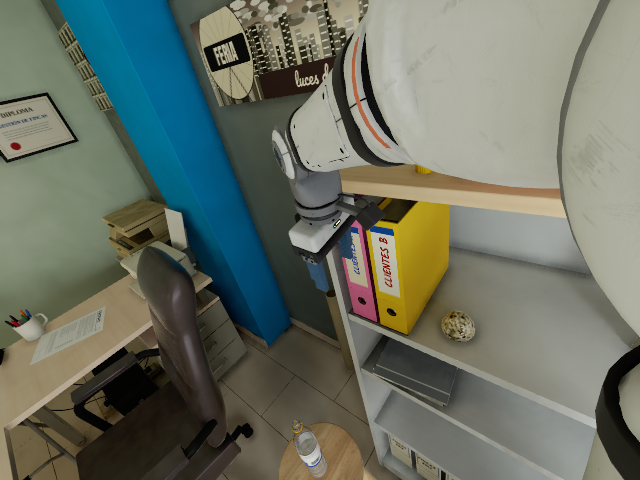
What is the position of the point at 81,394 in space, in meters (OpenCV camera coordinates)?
(-0.919, 0.596, 1.131)

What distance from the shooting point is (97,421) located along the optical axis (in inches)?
47.44

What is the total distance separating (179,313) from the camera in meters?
0.869

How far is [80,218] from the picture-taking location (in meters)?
2.300

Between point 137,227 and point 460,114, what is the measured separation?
2.352 metres

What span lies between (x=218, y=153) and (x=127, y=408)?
1.375 meters

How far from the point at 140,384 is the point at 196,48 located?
1628 millimetres

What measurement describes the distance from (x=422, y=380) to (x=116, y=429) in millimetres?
1243

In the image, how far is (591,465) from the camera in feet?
0.321

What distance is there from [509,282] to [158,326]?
3.727 feet

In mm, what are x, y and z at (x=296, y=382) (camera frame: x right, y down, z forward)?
(-141, 858, 1766)

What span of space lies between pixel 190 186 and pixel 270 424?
1.319 metres

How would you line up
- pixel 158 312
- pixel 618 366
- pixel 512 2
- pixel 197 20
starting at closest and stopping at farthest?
pixel 512 2 < pixel 618 366 < pixel 158 312 < pixel 197 20

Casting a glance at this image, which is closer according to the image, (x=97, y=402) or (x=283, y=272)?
(x=283, y=272)

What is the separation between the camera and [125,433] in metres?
1.179

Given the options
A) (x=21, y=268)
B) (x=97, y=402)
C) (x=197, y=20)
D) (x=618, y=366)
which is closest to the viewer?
(x=618, y=366)

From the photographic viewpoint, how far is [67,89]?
2099 mm

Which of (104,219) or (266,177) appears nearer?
(266,177)

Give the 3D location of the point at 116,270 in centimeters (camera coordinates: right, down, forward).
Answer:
(-177.6, 26.6, 256.0)

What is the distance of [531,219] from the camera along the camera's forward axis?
757 millimetres

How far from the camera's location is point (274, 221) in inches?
62.05

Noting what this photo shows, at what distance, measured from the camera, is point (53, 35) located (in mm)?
1995

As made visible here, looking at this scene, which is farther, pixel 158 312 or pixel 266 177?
pixel 266 177
